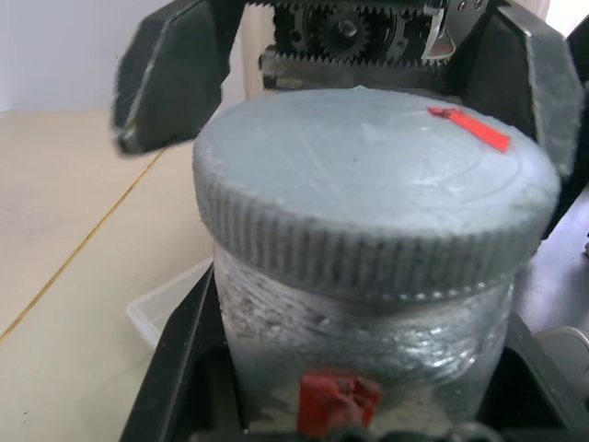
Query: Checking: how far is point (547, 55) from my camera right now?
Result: 6.4cm
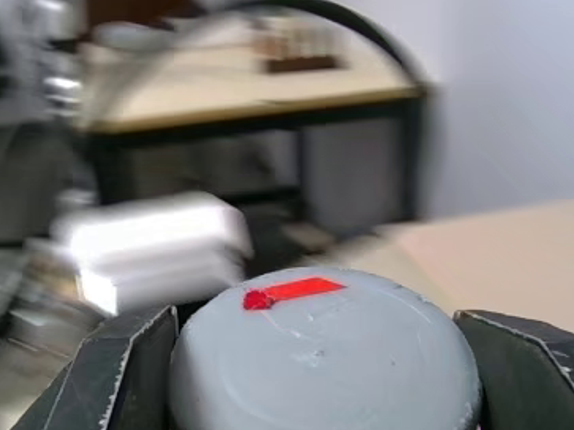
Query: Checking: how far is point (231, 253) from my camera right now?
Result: 14.9cm
